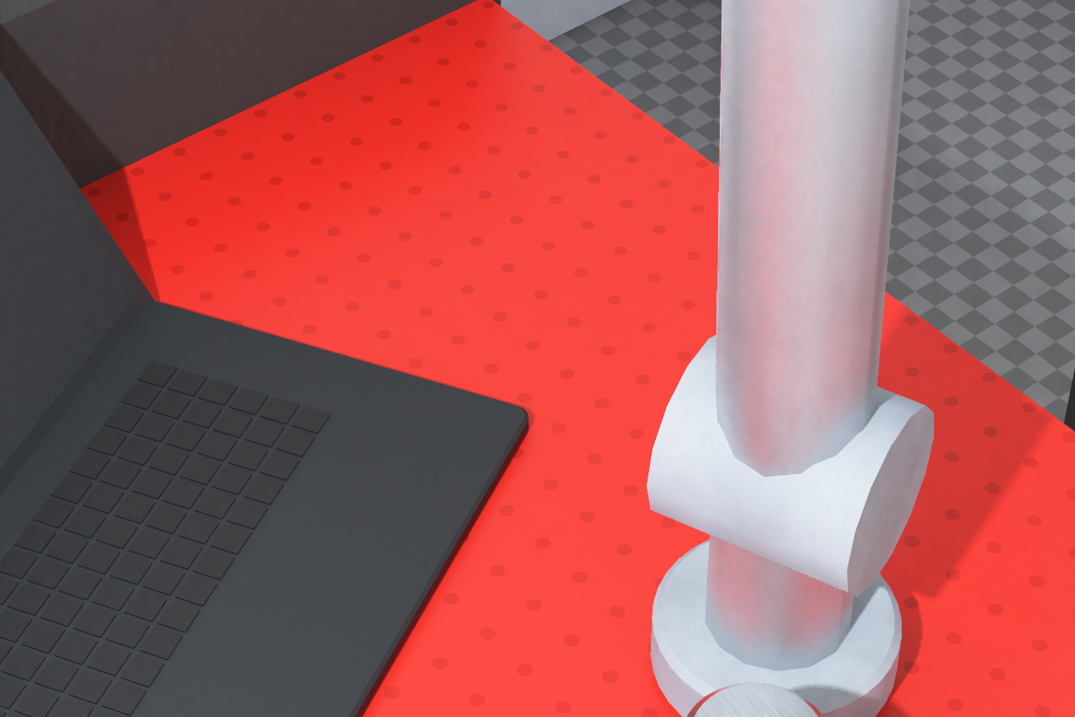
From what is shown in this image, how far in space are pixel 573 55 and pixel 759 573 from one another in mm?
2048

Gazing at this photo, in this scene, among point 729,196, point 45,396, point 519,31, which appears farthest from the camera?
point 519,31

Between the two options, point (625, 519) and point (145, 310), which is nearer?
point (625, 519)

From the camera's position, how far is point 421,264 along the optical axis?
1.51m

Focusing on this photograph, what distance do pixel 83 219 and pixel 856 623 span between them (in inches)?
19.34

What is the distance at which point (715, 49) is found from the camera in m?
3.20

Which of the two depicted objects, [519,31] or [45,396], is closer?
[45,396]

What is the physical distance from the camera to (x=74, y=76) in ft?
4.96

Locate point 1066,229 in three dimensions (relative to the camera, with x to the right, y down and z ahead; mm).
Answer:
(608, -148, 2951)

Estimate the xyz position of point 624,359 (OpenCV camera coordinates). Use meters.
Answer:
(0.049, 0.001, 1.454)

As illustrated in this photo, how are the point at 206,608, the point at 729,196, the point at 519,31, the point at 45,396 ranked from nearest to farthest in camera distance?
the point at 729,196
the point at 206,608
the point at 45,396
the point at 519,31

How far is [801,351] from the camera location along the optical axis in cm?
108.8

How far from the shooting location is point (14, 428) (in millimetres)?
1377

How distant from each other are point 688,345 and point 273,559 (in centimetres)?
28.2

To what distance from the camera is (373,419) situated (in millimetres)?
1404

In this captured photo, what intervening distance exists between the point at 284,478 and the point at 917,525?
33.8 centimetres

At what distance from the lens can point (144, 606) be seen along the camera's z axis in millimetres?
1306

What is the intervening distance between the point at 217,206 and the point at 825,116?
639 mm

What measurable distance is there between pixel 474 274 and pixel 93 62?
0.26 meters

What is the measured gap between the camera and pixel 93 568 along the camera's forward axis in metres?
1.32

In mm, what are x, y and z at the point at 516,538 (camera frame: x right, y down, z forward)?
(-11, 95, 1356)

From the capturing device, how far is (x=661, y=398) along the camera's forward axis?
1.43 meters
